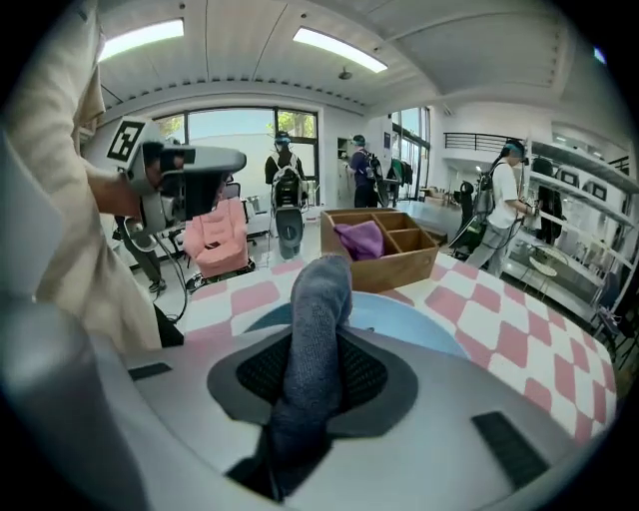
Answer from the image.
distance camera to pixel [246, 243] ... 1.38m
nearer the camera, pixel [232, 134] or the grey-blue cloth at [318, 289] ... the grey-blue cloth at [318, 289]
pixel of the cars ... not in this picture
farther from viewpoint pixel [344, 273] vs pixel [334, 149] ... pixel [334, 149]
